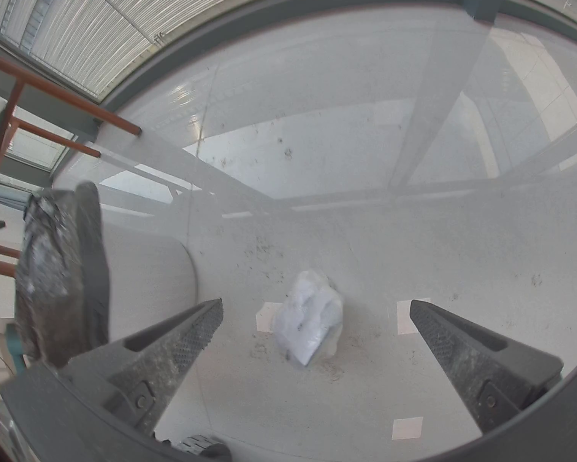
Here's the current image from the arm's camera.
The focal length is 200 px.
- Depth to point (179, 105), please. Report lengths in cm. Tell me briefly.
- Point (179, 105) appears at a camera distance of 42 centimeters.
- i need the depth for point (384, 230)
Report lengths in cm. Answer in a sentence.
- Seen from the camera, point (384, 230) lies at a depth of 23 centimeters.
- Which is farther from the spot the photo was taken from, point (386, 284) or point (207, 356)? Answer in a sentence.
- Comparing point (207, 356) and point (386, 284), the more distant object is point (207, 356).
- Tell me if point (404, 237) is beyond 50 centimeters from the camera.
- No
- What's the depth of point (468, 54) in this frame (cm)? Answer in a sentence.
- The distance between the camera and point (468, 54) comes out to 18 centimeters.
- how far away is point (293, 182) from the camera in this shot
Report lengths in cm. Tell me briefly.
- Looking through the camera, point (293, 182) is about 28 centimeters away.
